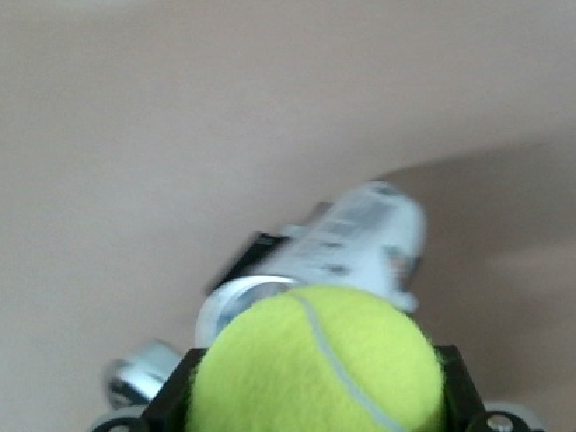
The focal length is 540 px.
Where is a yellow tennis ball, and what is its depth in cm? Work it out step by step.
Pixel: (317, 407)
Edges: (192, 395), (442, 395)
Span in pixels = 442 - 192 = 250 px
Real span: about 5.8 cm
Depth = focal length * real span / span in pixels = 540 * 5.8 / 250 = 12.5 cm
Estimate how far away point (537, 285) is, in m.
0.414
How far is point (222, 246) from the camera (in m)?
0.488
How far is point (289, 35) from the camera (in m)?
0.431
